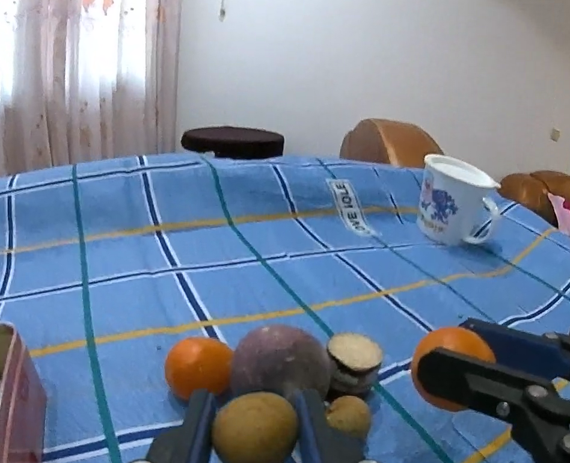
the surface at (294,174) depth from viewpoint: 0.44 m.
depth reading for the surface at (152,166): 0.39 m.
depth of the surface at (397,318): 0.27 m.
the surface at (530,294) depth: 0.34 m.
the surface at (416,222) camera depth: 0.48 m.
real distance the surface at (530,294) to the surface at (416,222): 0.19 m.
